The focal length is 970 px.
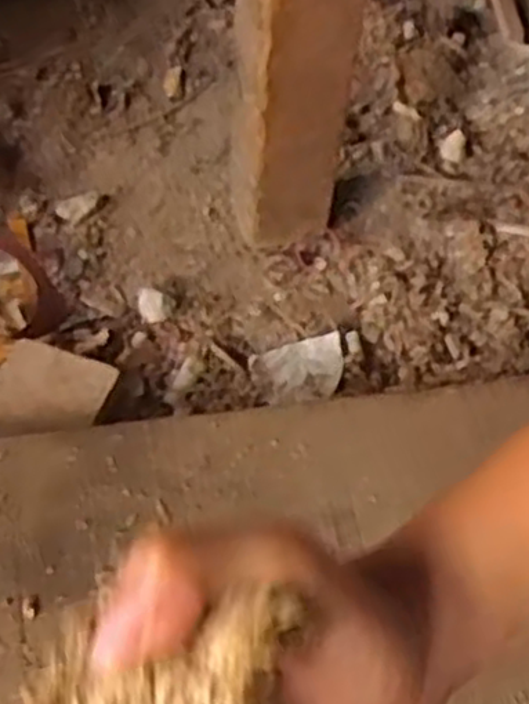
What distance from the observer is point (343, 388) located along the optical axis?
0.57 m

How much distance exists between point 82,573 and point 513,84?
19.63 inches

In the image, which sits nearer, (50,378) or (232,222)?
(50,378)

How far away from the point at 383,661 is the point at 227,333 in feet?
1.22

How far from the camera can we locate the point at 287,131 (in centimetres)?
56.1

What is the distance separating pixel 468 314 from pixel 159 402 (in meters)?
0.20

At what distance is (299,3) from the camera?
494mm

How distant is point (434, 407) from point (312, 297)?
13.4 centimetres

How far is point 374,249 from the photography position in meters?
0.64

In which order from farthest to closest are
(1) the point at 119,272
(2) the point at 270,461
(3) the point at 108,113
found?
(3) the point at 108,113 → (1) the point at 119,272 → (2) the point at 270,461

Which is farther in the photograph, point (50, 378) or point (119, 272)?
point (119, 272)

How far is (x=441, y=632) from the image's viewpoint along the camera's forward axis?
25.8 centimetres

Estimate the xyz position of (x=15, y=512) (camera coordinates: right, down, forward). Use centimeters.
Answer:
(-12.2, 7.9, 46.3)

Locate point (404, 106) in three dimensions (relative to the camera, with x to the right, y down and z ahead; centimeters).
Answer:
(9.4, -16.6, 71.4)

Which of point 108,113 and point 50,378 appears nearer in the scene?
point 50,378

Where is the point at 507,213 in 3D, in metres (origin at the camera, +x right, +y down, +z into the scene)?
(0.157, -0.087, 0.671)

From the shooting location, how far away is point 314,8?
1.643 feet

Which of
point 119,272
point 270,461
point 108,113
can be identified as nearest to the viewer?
point 270,461

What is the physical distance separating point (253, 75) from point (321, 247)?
133 mm

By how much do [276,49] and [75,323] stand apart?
19.4 cm

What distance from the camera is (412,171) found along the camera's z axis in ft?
2.24

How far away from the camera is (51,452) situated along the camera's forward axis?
485 mm

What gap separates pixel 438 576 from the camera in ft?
0.87
